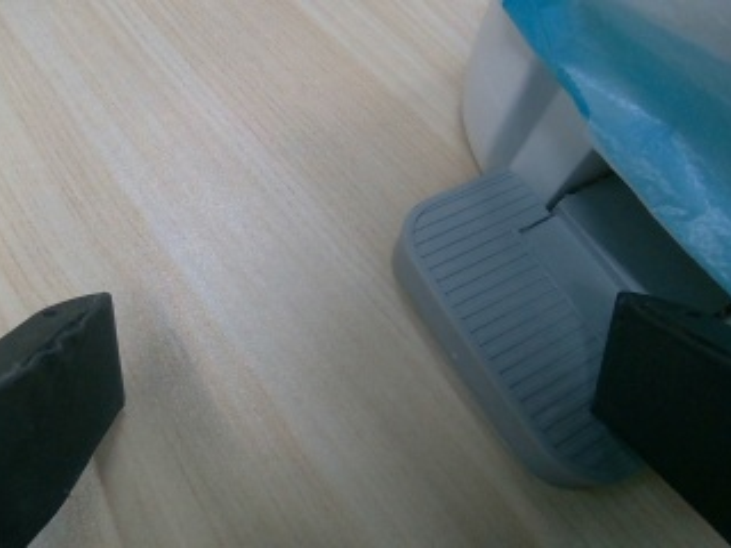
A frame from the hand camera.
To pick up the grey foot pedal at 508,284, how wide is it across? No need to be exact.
0.04 m
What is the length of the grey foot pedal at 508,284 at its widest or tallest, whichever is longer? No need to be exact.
0.06 m
